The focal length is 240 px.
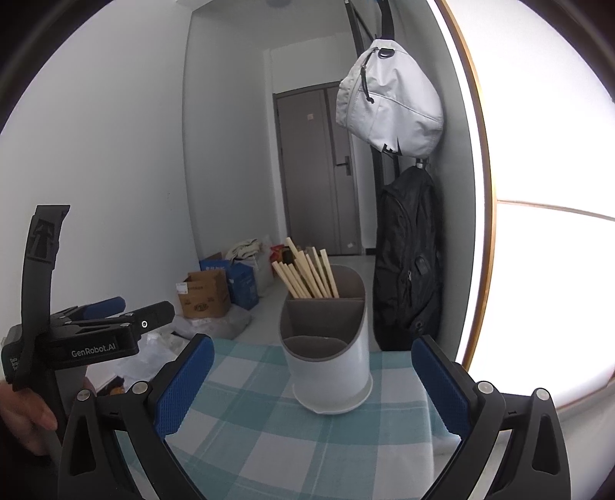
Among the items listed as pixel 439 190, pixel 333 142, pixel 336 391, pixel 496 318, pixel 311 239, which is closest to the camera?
pixel 336 391

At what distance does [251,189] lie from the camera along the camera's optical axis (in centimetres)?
208.1

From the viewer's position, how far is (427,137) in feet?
1.228

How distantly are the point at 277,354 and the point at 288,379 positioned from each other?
73 millimetres

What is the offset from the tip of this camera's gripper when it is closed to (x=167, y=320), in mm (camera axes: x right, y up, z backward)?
(-118, -6, -30)

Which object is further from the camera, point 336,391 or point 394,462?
point 336,391

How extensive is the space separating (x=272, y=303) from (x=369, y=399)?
1391 millimetres

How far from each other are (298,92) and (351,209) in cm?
152.1

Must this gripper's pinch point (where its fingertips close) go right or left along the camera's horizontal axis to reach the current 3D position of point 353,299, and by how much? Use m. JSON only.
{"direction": "right", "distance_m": 0.046}

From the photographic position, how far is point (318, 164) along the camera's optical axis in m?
2.406

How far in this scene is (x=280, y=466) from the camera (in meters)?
0.195

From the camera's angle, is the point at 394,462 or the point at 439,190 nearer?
the point at 394,462

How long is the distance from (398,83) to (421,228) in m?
0.294

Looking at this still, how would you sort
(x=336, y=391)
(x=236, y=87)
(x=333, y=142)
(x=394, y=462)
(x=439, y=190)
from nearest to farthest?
1. (x=394, y=462)
2. (x=336, y=391)
3. (x=439, y=190)
4. (x=236, y=87)
5. (x=333, y=142)

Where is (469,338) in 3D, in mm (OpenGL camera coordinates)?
(270, -122, -332)

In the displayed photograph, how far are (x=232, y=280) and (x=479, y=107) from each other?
1397mm

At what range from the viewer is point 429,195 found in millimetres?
442

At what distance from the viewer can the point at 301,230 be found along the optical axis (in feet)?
8.906

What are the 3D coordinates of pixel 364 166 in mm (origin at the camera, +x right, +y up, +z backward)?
(526, 1058, -2271)

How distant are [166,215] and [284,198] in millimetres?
1619

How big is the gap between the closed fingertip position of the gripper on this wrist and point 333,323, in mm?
170

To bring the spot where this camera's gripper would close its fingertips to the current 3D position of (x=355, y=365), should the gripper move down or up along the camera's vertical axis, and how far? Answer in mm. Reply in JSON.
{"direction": "down", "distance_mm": 76}

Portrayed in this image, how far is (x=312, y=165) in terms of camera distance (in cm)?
242.6

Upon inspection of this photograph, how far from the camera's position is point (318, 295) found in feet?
1.053

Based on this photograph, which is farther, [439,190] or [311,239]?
[311,239]

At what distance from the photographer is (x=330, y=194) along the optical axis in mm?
2481

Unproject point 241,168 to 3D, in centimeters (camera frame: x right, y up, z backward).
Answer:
(-64.8, 88.5, -190.4)
